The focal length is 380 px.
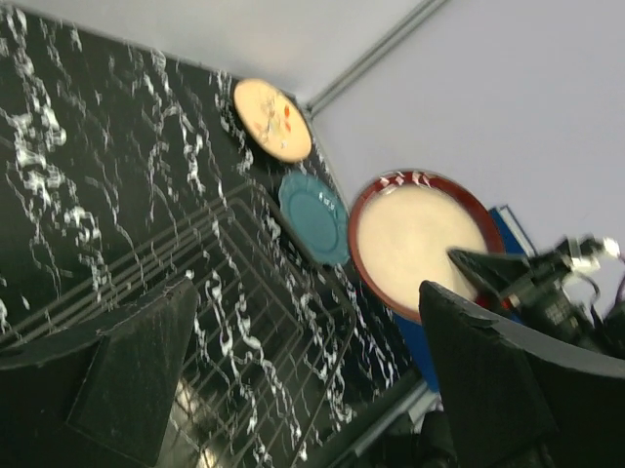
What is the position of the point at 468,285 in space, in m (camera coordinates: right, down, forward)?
(0.182, 0.056, 0.448)

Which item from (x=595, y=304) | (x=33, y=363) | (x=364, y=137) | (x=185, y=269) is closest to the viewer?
(x=33, y=363)

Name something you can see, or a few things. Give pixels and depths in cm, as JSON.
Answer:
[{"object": "teal plate", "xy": [313, 217], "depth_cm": 77.0}]

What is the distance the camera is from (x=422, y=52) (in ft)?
2.77

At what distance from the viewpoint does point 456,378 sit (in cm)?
11.2

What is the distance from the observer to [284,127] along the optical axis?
84.0cm

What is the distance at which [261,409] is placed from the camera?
0.51 m

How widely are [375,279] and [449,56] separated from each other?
24.02 inches

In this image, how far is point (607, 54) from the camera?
2.149 ft

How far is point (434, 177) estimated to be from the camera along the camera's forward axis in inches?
19.55

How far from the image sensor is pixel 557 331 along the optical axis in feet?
1.32

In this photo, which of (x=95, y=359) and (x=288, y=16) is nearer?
(x=95, y=359)

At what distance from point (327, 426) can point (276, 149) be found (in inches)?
20.30

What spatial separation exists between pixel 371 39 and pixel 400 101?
0.16 meters

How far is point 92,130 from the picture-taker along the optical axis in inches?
19.87

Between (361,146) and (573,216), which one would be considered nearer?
(573,216)

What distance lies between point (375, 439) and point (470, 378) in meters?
0.61

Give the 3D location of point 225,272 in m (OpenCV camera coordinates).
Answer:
(-0.131, 0.051, 0.561)
